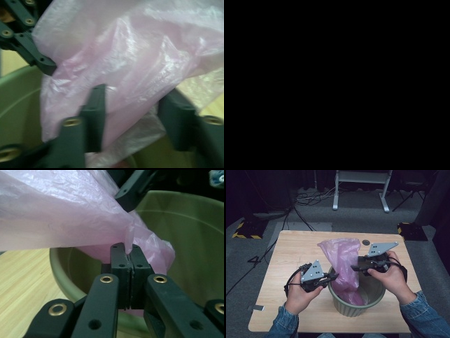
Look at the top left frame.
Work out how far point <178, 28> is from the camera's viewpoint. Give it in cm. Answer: The camera is 9.7 centimetres from point <178, 28>.
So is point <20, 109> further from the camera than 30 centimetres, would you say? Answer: No.
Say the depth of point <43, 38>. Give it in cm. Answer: It's roughly 11.2 centimetres from the lens.
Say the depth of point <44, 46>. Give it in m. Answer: Roughly 0.113 metres.
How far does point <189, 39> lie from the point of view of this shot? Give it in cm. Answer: That's 9.6 centimetres.
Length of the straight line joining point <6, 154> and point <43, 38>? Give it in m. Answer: Somewhere around 0.082 metres.
